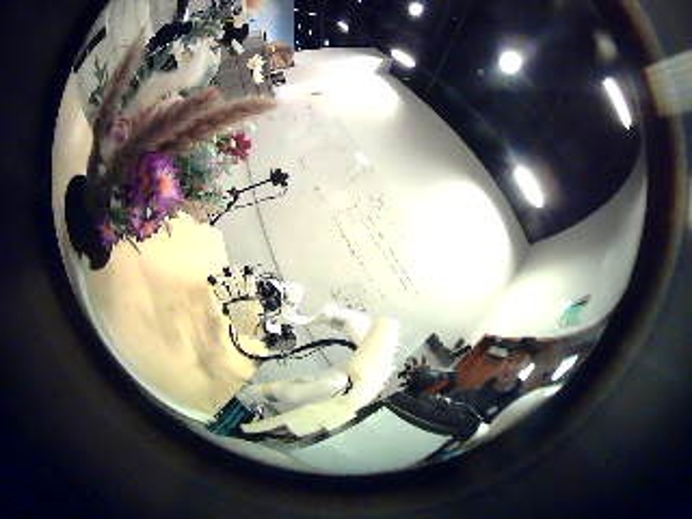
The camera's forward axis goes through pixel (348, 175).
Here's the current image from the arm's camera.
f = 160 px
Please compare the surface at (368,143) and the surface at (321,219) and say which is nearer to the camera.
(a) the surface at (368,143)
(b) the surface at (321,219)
b

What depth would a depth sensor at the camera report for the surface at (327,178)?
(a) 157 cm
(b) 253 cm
a

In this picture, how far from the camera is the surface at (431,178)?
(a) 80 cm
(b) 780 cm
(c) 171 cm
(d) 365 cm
c

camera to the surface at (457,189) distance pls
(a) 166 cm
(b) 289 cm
a

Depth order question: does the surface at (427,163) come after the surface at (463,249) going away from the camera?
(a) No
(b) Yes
b

